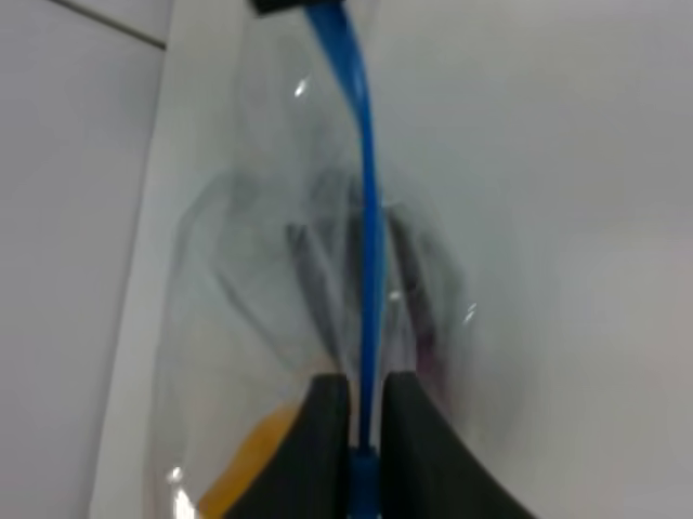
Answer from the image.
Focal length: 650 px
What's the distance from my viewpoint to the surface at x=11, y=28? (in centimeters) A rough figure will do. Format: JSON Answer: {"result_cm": 45}
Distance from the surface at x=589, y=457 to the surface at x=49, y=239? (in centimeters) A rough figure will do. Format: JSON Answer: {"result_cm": 39}
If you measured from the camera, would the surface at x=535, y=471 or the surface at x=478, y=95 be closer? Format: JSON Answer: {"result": "surface at x=535, y=471"}
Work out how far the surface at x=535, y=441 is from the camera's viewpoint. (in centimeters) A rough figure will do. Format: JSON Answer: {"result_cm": 20}
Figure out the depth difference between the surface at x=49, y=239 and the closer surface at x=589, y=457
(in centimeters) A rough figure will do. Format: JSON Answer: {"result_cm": 27}
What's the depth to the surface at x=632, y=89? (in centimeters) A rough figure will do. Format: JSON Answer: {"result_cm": 21}
